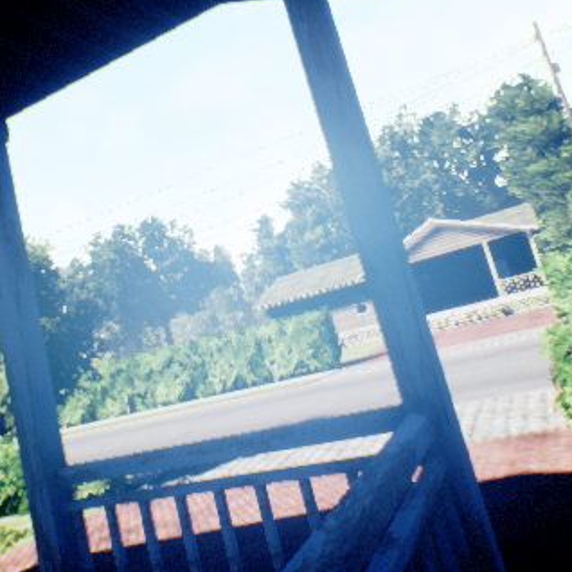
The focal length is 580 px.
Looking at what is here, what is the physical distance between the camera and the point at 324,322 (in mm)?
29811

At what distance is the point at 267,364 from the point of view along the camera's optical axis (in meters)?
30.8

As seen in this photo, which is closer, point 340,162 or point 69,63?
point 340,162

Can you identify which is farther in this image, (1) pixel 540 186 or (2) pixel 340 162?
(1) pixel 540 186

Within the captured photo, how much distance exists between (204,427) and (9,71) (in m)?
20.1

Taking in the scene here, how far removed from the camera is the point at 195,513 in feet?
34.9

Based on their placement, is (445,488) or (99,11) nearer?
(445,488)

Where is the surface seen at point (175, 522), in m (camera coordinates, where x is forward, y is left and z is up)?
(10.27, 1.91, -3.95)

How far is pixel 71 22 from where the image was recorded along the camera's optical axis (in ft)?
9.87

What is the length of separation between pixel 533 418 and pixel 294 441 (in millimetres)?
10129

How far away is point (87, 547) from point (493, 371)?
636 inches

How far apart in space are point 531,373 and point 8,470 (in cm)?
1448

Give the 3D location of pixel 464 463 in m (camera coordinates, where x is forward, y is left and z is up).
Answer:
(2.73, -0.79, -0.77)

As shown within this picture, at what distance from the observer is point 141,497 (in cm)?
347

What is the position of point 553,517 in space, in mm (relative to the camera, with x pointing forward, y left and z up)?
(6504, -2769, -2363)

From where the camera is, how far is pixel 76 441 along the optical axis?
2872 centimetres

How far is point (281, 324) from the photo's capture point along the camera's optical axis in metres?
30.6

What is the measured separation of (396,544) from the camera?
189 centimetres

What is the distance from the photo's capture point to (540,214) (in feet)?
248

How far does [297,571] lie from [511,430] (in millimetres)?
11174

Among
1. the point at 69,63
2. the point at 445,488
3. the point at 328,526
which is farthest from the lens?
the point at 69,63

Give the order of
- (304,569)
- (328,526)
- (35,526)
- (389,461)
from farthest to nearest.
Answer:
(35,526)
(389,461)
(328,526)
(304,569)

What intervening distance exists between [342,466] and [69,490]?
1.92m
